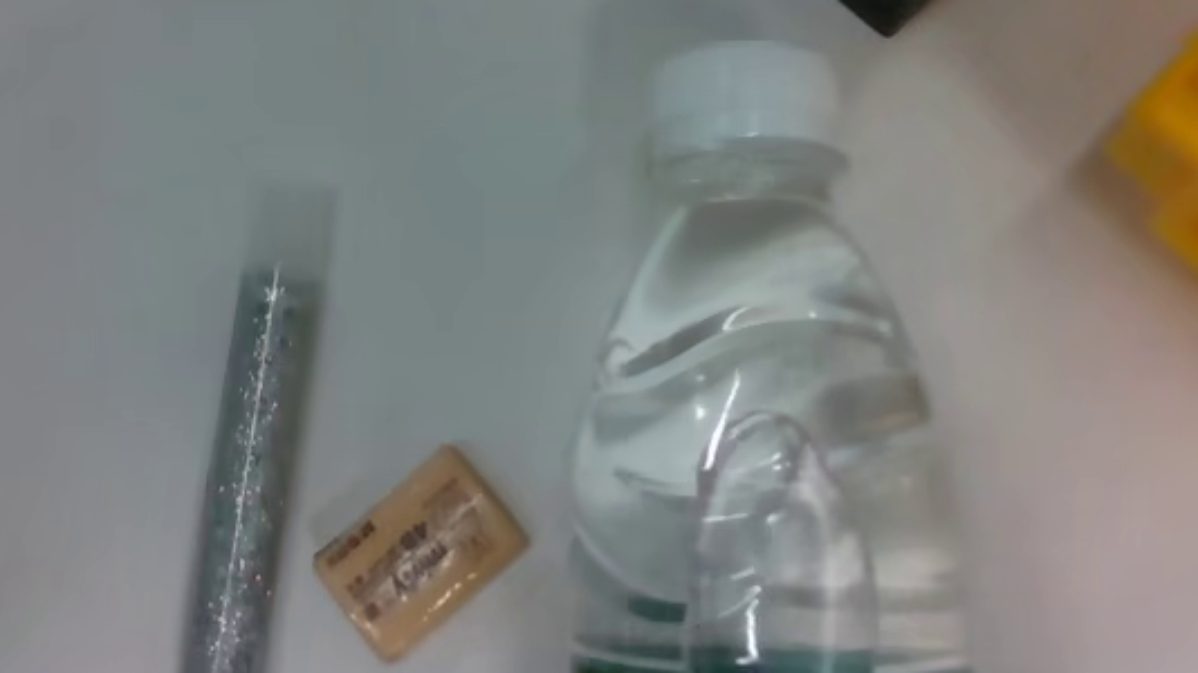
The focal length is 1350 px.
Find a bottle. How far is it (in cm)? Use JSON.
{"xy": [761, 483], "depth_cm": 21.0}
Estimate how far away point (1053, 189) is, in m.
0.25
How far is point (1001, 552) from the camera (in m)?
0.24
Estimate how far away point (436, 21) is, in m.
0.27
